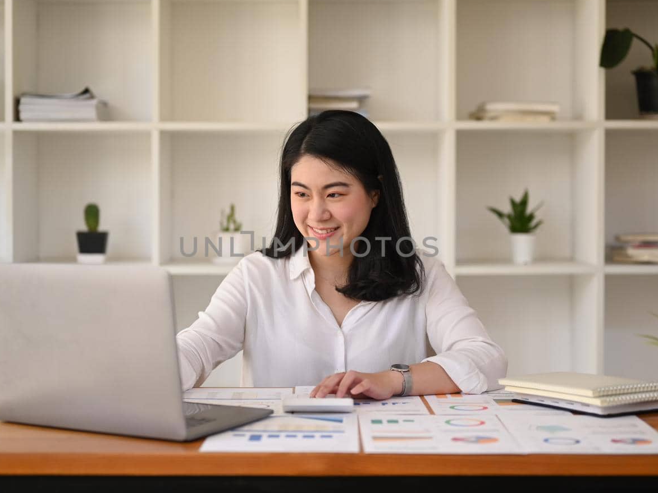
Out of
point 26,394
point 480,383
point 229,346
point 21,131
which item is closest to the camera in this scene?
point 26,394

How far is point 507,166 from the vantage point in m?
3.12

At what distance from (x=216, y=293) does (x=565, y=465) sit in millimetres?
1148

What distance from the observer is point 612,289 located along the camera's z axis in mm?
3166

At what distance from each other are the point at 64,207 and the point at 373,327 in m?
1.64

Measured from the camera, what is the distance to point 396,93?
3.09 m

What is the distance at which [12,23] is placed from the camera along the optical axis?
108 inches

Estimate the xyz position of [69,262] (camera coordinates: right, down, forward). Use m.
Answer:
(-0.99, 0.06, 2.99)

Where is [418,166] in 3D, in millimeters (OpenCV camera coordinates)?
(351, -315, 3096)

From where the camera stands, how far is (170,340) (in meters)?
1.12

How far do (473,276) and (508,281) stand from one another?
0.15m

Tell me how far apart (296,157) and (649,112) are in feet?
5.04

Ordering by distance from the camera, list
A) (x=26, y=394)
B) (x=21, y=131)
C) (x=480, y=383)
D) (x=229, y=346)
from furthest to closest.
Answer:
(x=21, y=131), (x=229, y=346), (x=480, y=383), (x=26, y=394)

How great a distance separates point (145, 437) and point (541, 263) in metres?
2.03

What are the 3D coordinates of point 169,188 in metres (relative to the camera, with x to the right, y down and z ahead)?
(-0.61, -0.23, 3.02)

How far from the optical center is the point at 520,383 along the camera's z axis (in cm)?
142

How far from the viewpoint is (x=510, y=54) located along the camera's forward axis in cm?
310

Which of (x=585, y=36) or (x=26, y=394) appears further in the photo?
(x=585, y=36)

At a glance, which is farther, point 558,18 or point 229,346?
point 558,18

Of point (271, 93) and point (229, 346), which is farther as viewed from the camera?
point (271, 93)

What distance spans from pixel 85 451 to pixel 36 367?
0.18m

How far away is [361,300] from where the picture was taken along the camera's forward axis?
6.61ft

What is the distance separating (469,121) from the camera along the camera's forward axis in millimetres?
2791
